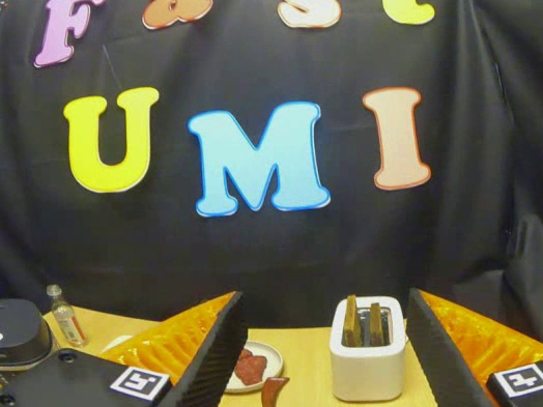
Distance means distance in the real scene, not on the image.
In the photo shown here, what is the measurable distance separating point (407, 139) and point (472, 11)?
0.590m

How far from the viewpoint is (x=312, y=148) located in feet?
2.933

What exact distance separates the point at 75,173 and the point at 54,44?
1.758 feet

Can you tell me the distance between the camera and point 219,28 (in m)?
0.851

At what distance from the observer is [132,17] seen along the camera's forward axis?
84.4cm

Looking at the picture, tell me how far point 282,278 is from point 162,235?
372 mm

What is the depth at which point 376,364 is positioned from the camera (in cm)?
45.1

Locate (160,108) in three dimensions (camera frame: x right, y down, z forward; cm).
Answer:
(-33.1, -29.8, 88.2)

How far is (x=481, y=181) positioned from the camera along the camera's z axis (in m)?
0.837

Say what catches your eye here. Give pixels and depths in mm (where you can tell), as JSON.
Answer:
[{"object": "toaster", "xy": [368, 356], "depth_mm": 453}, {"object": "rice cooker", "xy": [0, 332]}]

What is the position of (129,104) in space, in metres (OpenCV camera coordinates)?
(-0.435, -0.315, 0.878)

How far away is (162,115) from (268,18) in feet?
1.504

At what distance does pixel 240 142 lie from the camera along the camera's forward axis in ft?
2.929

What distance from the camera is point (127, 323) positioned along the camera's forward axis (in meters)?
0.876

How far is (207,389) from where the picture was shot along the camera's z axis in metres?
0.094

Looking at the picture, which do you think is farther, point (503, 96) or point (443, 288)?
point (443, 288)
